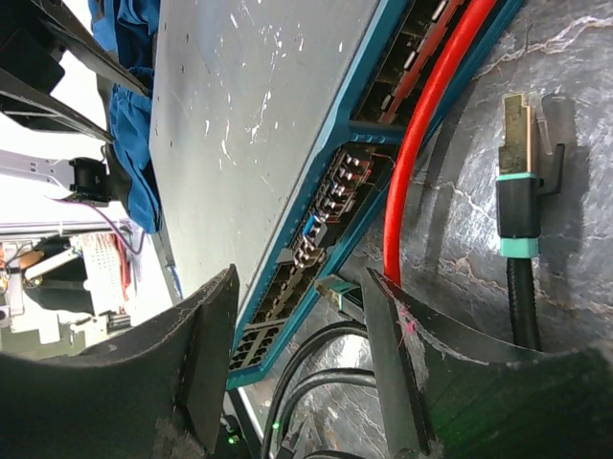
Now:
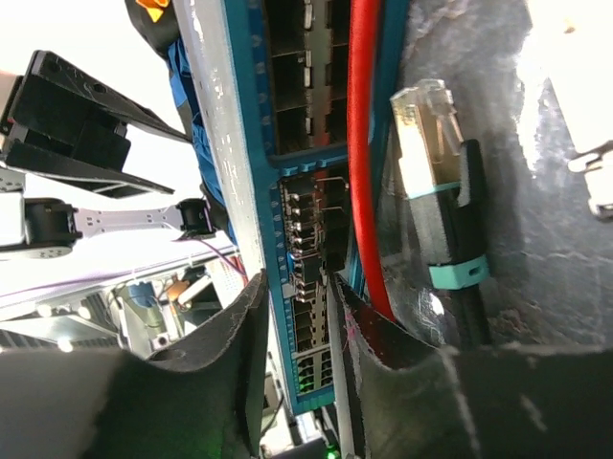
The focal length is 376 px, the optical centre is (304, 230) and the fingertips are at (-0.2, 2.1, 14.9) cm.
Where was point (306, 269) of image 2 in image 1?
[325, 233]
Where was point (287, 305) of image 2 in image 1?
[273, 271]
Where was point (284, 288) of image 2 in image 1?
[282, 252]
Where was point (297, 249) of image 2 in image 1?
[324, 213]
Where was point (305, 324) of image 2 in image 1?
[272, 295]
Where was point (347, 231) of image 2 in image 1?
[356, 211]
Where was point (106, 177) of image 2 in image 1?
[36, 100]
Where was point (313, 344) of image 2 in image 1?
[267, 318]
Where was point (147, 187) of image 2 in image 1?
[84, 127]
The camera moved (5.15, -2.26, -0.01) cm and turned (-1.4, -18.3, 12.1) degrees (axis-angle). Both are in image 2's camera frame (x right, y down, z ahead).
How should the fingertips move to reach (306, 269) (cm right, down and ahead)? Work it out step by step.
Match in image 1: (325, 233)
Lens distortion: small
With the camera's turn undone = (325, 233) rotated by (1.4, 18.3, -12.1) degrees = (450, 206)
Disparity in x = 450 - 306 = 144 px
Pixels from centre = 450 - 304 = 146 px
Depth = (focal length × move right - pixels from centre × move ahead) / disparity = (376 × 5.15 - 146 × (-0.01)) / 144 = (1936.4 - (-1.46)) / 144 = 1937.86 / 144 = 13.5 cm
Right of the camera = (x - centre x) × depth / focal length = (306 - 304) × 13.5 / 376 = 0.1 cm
Down from the camera = (y - centre y) × depth / focal length = (269 - 230) × 13.5 / 376 = 1.4 cm
Offset = (right, down, depth) - fingertips = (0.1, 1.4, 13.5) - (-0.2, 2.1, 14.9) = (0.3, -0.7, -1.4) cm
Would closing now pinch that exact spot? maybe
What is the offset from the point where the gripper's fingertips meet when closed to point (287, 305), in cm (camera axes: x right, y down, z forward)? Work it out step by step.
Match in image 1: (273, 271)
Lens distortion: small
With the camera's turn undone = (273, 271) rotated by (1.4, 18.3, -12.1) degrees = (403, 256)
Disparity in x = 403 - 287 = 116 px
Pixels from centre = 403 - 304 = 99 px
Depth = (focal length × move right - pixels from centre × move ahead) / disparity = (376 × 5.15 - 99 × (-0.01)) / 116 = (1936.4 - (-0.99)) / 116 = 1937.39 / 116 = 16.7 cm
Right of the camera = (x - centre x) × depth / focal length = (287 - 304) × 16.7 / 376 = -0.8 cm
Down from the camera = (y - centre y) × depth / focal length = (305 - 230) × 16.7 / 376 = 3.3 cm
Offset = (right, down, depth) - fingertips = (-0.8, 3.3, 16.7) - (-0.2, 2.1, 14.9) = (-0.6, 1.2, 1.8) cm
Would closing now pinch that exact spot? no
